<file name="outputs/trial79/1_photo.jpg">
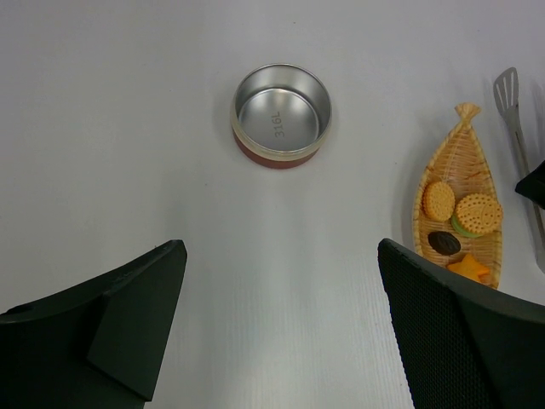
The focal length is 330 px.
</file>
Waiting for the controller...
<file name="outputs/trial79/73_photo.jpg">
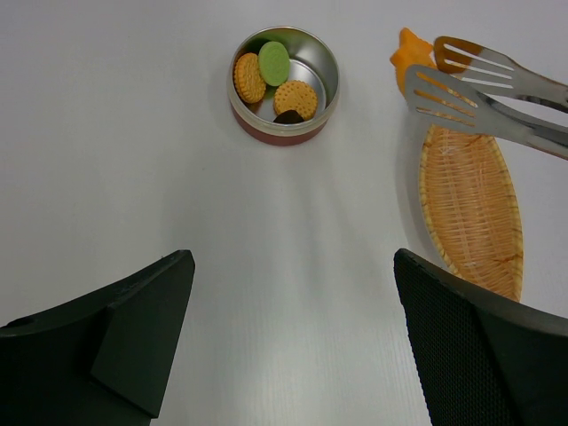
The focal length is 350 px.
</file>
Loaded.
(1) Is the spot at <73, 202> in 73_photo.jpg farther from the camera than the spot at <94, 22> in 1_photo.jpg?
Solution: Nope.
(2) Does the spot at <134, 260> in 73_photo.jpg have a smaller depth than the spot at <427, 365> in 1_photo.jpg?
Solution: Nope.
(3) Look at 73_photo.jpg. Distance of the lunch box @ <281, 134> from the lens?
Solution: About 35.6 centimeters.
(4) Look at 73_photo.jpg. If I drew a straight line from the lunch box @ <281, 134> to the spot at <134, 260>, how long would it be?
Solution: About 19.7 centimeters.
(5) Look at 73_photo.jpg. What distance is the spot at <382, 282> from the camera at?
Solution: About 37.2 centimeters.
